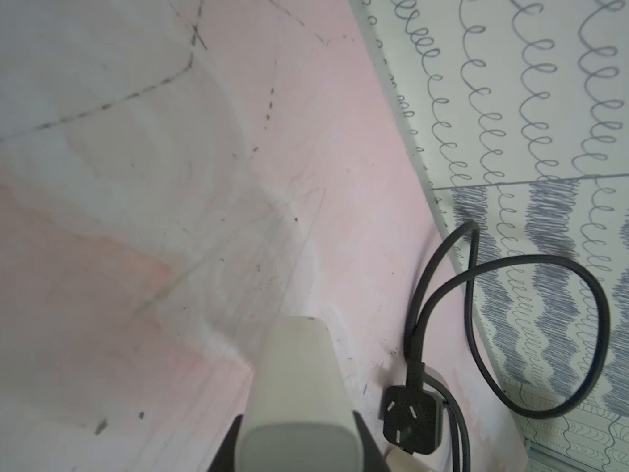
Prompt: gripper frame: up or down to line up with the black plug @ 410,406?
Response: Down

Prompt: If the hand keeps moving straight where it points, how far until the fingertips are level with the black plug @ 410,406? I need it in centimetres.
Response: 6.9 cm

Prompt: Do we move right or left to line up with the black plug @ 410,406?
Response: Right

